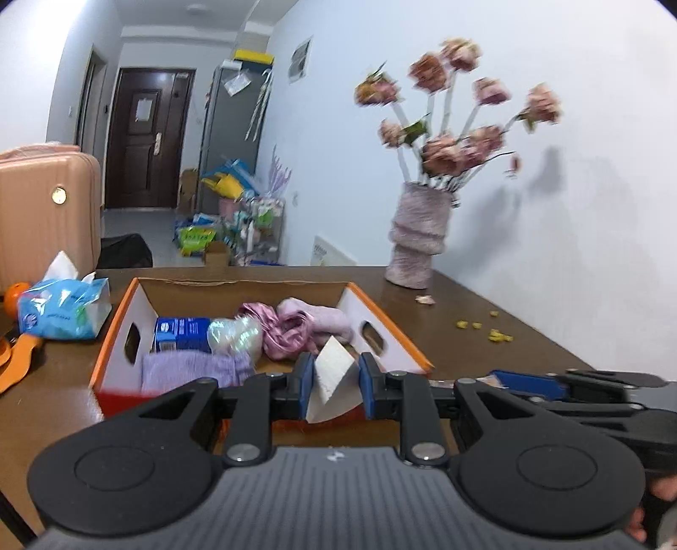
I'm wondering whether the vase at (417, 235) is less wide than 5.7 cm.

No

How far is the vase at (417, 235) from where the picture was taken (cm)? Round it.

Approximately 67 cm

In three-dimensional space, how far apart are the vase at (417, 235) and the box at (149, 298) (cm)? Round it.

Approximately 54 cm

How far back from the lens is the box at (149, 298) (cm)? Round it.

Approximately 39 cm

